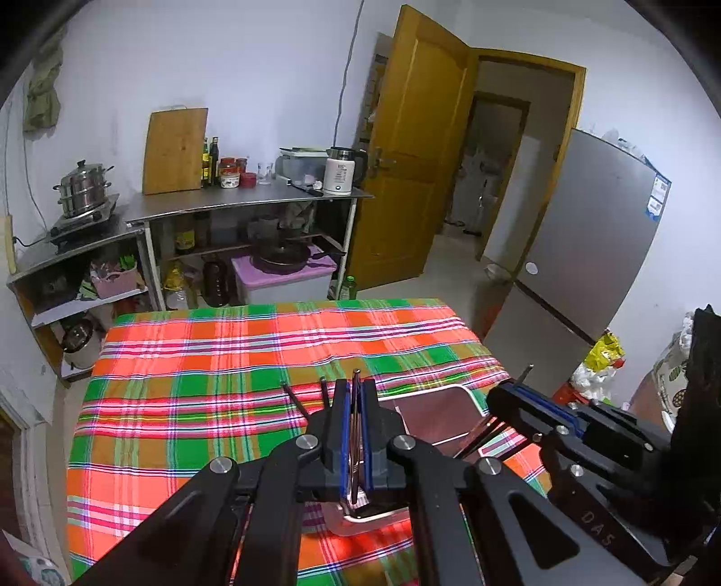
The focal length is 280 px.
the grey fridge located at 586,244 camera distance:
0.79 meters
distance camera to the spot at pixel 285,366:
0.41 meters
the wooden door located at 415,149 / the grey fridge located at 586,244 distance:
1.15 meters
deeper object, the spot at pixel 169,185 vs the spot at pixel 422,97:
the spot at pixel 422,97
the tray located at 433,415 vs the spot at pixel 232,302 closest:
the tray located at 433,415
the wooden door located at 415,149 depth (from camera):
1.47 meters
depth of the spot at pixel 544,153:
1.93 meters
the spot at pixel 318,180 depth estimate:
1.35 meters
